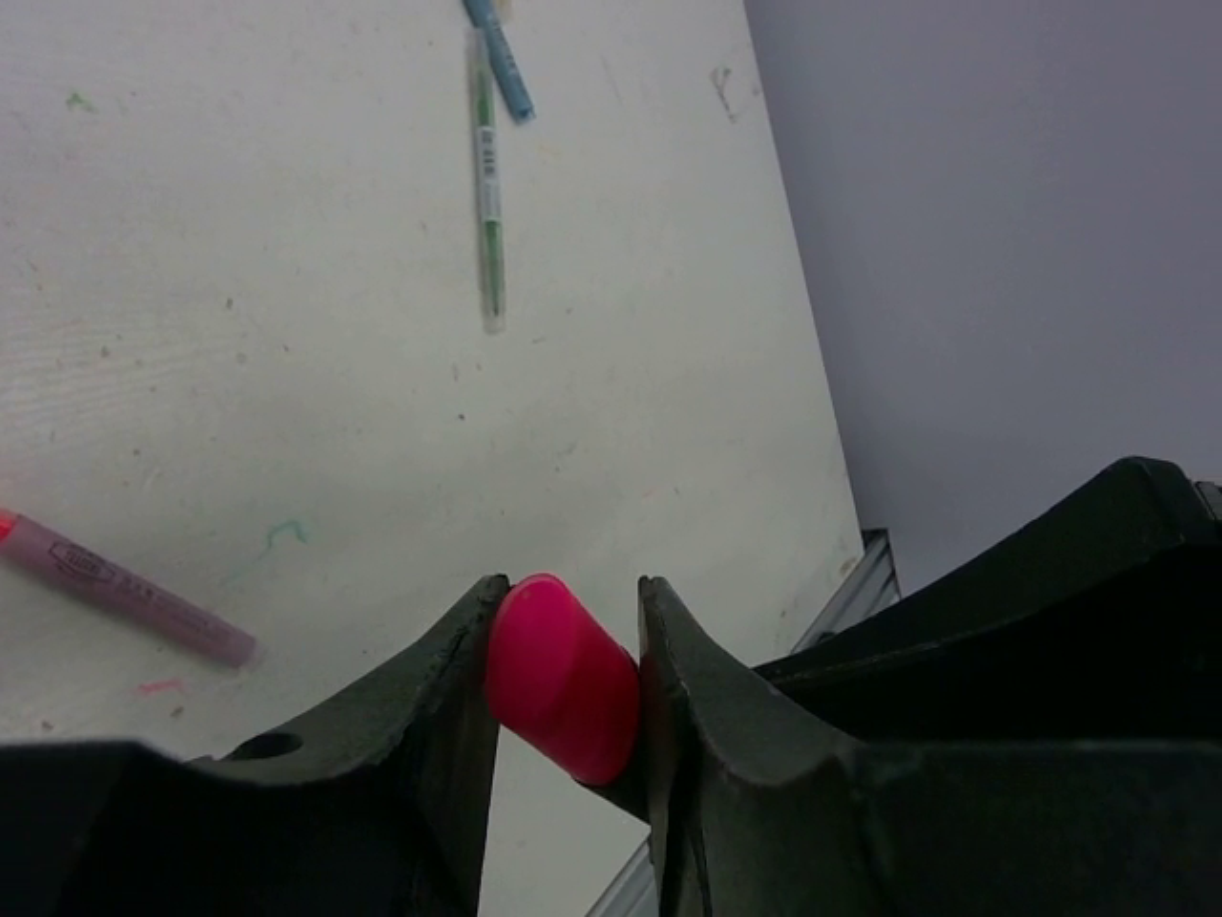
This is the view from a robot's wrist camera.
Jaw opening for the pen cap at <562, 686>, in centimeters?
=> 2.2 centimeters.
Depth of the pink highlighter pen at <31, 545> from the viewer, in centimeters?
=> 19.4 centimeters.
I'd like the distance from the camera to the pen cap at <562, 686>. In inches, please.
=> 4.7 inches.
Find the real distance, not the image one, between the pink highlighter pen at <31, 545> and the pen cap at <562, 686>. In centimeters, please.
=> 16.6 centimeters.
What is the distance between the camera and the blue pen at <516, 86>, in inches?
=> 14.9 inches.
